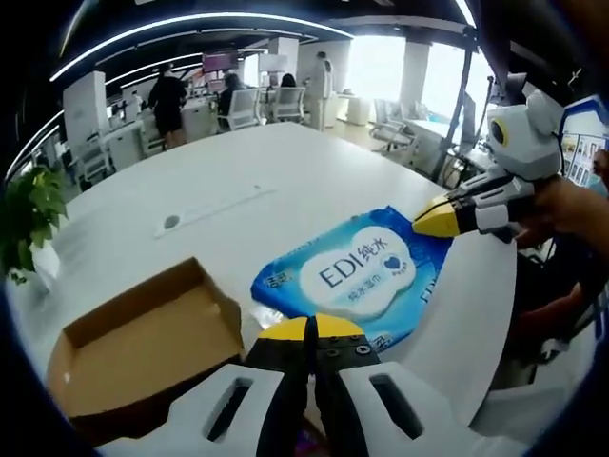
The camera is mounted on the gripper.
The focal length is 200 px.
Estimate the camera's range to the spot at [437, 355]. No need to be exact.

About 7 in from the camera.

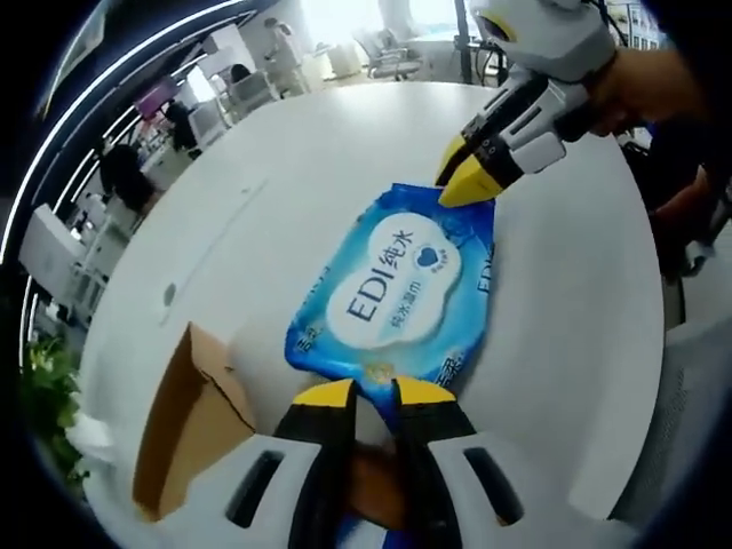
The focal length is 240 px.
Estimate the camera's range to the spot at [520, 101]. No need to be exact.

About 4 in from the camera.

